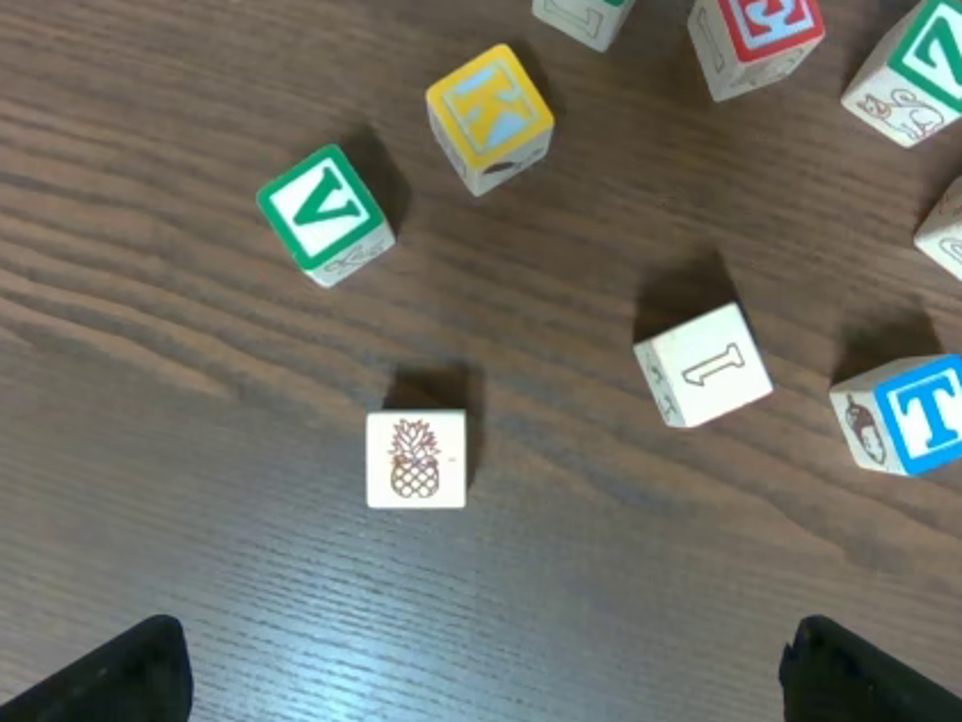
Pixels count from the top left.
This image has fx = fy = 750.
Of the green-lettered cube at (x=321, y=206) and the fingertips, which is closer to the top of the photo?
the green-lettered cube at (x=321, y=206)
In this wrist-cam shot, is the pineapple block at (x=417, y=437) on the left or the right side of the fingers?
left
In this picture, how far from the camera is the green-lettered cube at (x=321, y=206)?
about 9.0 inches
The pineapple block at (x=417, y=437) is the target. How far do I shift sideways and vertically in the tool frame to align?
left by 0.7 inches / down by 1.5 inches
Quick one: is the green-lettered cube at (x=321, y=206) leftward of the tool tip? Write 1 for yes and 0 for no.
1
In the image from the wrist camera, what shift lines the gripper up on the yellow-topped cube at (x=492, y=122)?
right by 0.2 inches / up by 1.9 inches
